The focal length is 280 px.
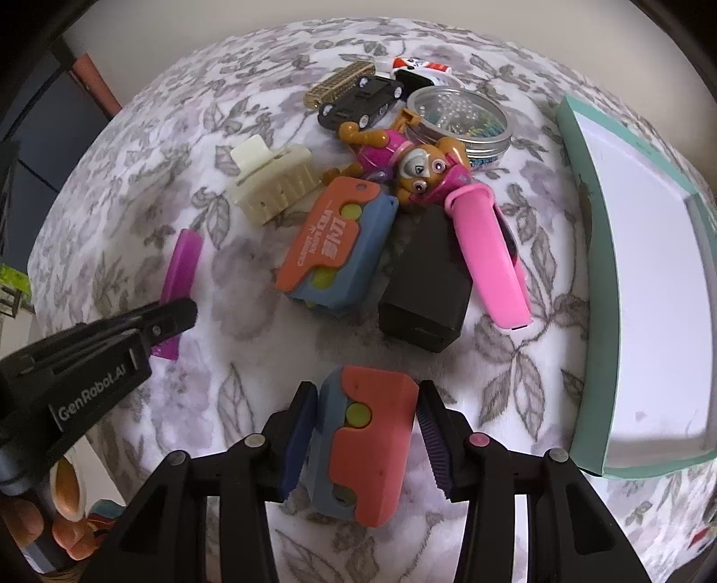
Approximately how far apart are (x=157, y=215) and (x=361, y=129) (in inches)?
6.85

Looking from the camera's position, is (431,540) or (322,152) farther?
(322,152)

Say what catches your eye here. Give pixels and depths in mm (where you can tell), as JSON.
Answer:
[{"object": "pink clip", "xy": [489, 256], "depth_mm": 85}, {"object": "round tin", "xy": [462, 117], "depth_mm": 131}, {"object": "teal-rimmed box", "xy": [603, 263]}, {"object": "black block", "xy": [426, 292], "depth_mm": 93}, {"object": "black car", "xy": [359, 101], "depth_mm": 148}, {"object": "tube", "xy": [182, 265], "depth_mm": 138}]

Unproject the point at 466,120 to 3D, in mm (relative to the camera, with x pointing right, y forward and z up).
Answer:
(63, 130, 121)

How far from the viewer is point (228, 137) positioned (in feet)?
0.600

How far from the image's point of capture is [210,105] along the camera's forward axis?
208 millimetres

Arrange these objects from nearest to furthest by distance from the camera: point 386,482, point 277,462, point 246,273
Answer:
point 277,462 → point 386,482 → point 246,273

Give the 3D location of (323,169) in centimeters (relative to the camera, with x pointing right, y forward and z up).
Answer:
(-2.6, 16.0, 9.5)

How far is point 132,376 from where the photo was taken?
0.070 m

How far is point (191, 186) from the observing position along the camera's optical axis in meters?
0.172

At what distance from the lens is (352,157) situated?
0.525 ft

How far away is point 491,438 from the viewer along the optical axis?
0.073 metres

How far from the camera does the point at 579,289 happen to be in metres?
0.125

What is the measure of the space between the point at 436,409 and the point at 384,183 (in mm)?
110

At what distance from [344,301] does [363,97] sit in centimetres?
14.8

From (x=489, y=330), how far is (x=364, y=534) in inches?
4.73

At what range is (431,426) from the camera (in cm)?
9.1

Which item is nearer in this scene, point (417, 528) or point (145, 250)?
point (417, 528)
